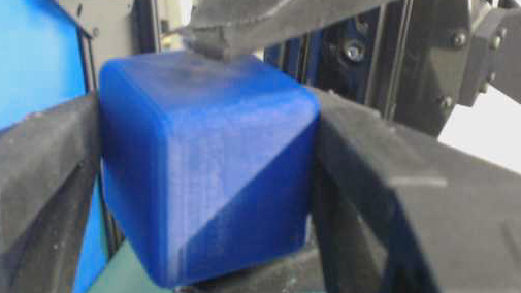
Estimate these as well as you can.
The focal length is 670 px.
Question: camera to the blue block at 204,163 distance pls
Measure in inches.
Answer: Approximately 4.9 inches.

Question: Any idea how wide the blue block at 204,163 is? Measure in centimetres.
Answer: My estimate is 4.6 centimetres.

